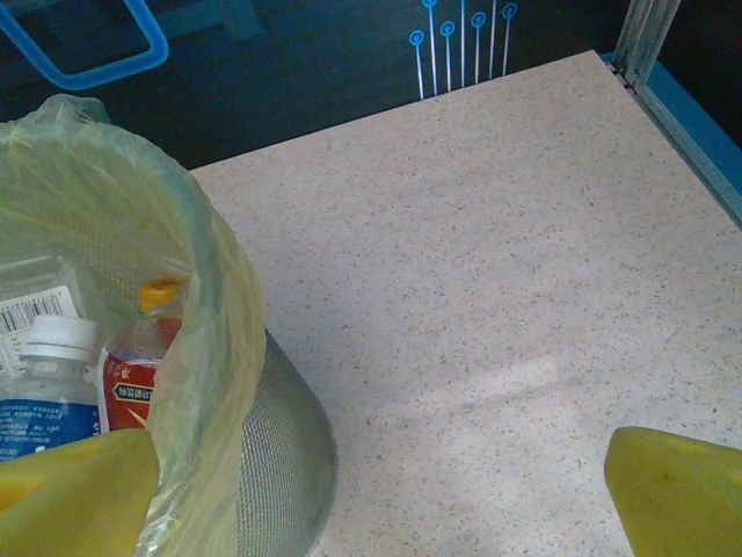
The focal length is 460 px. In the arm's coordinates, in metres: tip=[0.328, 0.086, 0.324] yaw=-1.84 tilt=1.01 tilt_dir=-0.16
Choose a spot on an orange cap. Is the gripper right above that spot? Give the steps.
Orange cap: at (155, 293)
Going straight down, the gripper lands at: (443, 525)
Gap right in the picture: about -0.174 m
Gap up in the picture: about 0.131 m
Picture right, in the arm's axes = (cos(yaw), sin(yaw)) = (cos(-1.84), sin(-1.84)) = (-0.266, -0.964)
Picture up, in the arm's axes = (-sin(yaw), cos(yaw)) = (0.964, -0.266)
Move = gap right * picture right + gap up * picture up = -0.174 * (-0.266, -0.964) + 0.131 * (0.964, -0.266) = (0.173, 0.133) m
New position = tip + move = (0.328, 0.086) + (0.173, 0.133) = (0.501, 0.219) m
Length of the move = sqrt(0.173^2 + 0.133^2) = 0.218 m
Lined up (within 0.02 m)? 0.218 >= 0.02, so no
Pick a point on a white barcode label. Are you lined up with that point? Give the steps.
White barcode label: at (19, 312)
Going straight down, the gripper lands at: (443, 525)
Gap right in the picture: about -0.212 m
Gap up in the picture: about 0.093 m
Picture right, in the arm's axes = (cos(yaw), sin(yaw)) = (cos(-1.84), sin(-1.84)) = (-0.266, -0.964)
Picture up, in the arm's axes = (-sin(yaw), cos(yaw)) = (0.964, -0.266)
Move = gap right * picture right + gap up * picture up = -0.212 * (-0.266, -0.964) + 0.093 * (0.964, -0.266) = (0.146, 0.180) m
New position = tip + move = (0.328, 0.086) + (0.146, 0.180) = (0.474, 0.266) m
Length of the move = sqrt(0.146^2 + 0.180^2) = 0.232 m
Lined up (within 0.02 m)? 0.232 >= 0.02, so no
